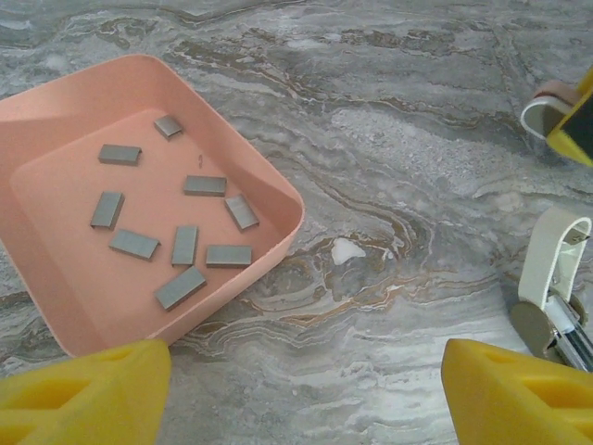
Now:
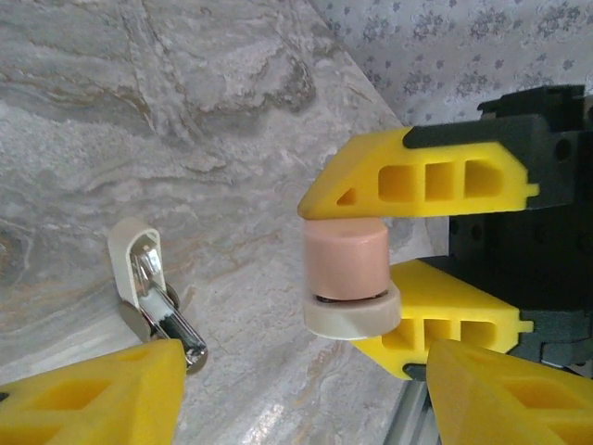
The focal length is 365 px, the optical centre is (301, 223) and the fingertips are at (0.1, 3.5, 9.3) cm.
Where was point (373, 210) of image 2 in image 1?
out of view
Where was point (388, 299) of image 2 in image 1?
out of view
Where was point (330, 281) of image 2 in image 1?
out of view
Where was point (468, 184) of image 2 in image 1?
out of view
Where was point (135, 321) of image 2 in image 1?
[527, 328]
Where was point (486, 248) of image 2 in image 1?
out of view
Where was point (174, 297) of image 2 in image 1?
[581, 310]
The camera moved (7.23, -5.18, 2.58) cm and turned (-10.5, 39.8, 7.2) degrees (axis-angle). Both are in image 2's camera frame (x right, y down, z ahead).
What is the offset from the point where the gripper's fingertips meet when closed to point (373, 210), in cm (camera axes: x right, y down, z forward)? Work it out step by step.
Same point in image 1: out of view, so can't triangulate
Depth by eye: about 10.6 cm
Right of the camera = (x - centre x) * depth / focal length = (373 - 301) * 10.6 / 365 = 2.1 cm
Down from the camera = (y - centre y) * depth / focal length = (210 - 223) * 10.6 / 365 = -0.4 cm
From the fingertips = (right, down, depth) - fingertips = (2.1, -0.4, 10.6) - (0.1, 3.5, 9.3) = (2.0, -3.9, 1.3) cm
Between the fingers? no
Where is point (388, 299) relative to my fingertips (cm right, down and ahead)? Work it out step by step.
Same point in image 1: out of view, so can't triangulate
Depth by eye: about 9.5 cm
Right of the camera = (x - centre x) * depth / focal length = (388 - 301) * 9.5 / 365 = 2.3 cm
Down from the camera = (y - centre y) * depth / focal length = (299 - 223) * 9.5 / 365 = 2.0 cm
From the fingertips = (right, down, depth) - fingertips = (2.3, 2.0, 9.5) - (0.1, 3.5, 9.3) = (2.2, -1.5, 0.2) cm
Between the fingers? maybe
